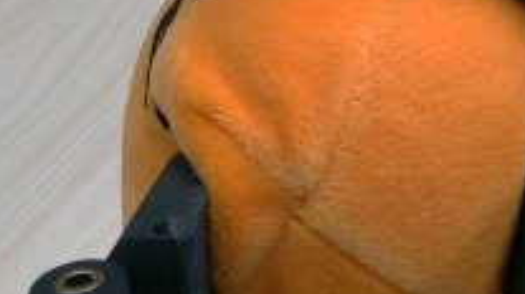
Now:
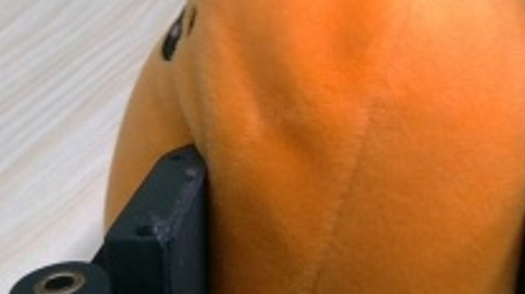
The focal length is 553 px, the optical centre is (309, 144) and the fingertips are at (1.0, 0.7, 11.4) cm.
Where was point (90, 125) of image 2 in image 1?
[81, 198]
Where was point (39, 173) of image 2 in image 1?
[36, 251]
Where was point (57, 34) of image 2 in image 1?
[46, 117]
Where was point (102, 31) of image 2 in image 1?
[88, 108]
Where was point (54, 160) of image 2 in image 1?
[49, 236]
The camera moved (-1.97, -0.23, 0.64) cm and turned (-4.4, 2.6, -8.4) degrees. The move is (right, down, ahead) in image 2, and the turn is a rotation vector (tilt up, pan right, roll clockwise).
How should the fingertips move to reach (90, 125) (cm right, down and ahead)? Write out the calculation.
In image 1: (81, 198)
Lens distortion: small
Without the rotation = (81, 198) rotated by (4.4, -2.6, 8.4) degrees = (49, 120)
Parallax in x = 49 − 90 = -41 px
Pixels from centre = 49 − 309 = -260 px
Depth = (focal length × move right − pixels from centre × move ahead) ÷ parallax = (553 × (-1.97) − (-260) × 0.64) ÷ (-41) = (-1089.41 − (-166.4)) ÷ (-41) = -923.01 ÷ (-41) = 22.5 cm
Right of the camera = (x − centre x) × depth ÷ focal length = (90 − 309) × 22.5 ÷ 553 = -8.9 cm
Down from the camera = (y − centre y) × depth ÷ focal length = (125 − 144) × 22.5 ÷ 553 = -0.8 cm
From the fingertips = (right, down, depth) − fingertips = (-8.9, -0.8, 22.5) − (1.0, 0.7, 11.4) = (-9.9, -1.5, 11.1) cm
Would the fingertips close on that exact spot? no
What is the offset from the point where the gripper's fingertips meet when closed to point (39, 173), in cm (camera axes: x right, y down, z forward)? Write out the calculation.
In image 1: (36, 251)
Lens distortion: small
Without the rotation = (36, 251) rotated by (4.4, -2.6, 8.4) degrees = (-3, 166)
Parallax in x = -3 − 39 = -42 px
Pixels from centre = -3 − 309 = -312 px
Depth = (focal length × move right − pixels from centre × move ahead) ÷ parallax = (553 × (-1.97) − (-312) × 0.64) ÷ (-42) = (-1089.41 − (-199.68)) ÷ (-42) = -889.73 ÷ (-42) = 21.2 cm
Right of the camera = (x − centre x) × depth ÷ focal length = (39 − 309) × 21.2 ÷ 553 = -10.4 cm
Down from the camera = (y − centre y) × depth ÷ focal length = (173 − 144) × 21.2 ÷ 553 = 1.1 cm
From the fingertips = (right, down, depth) − fingertips = (-10.4, 1.1, 21.2) − (1.0, 0.7, 11.4) = (-11.4, 0.4, 9.8) cm
Would the fingertips close on that exact spot? no
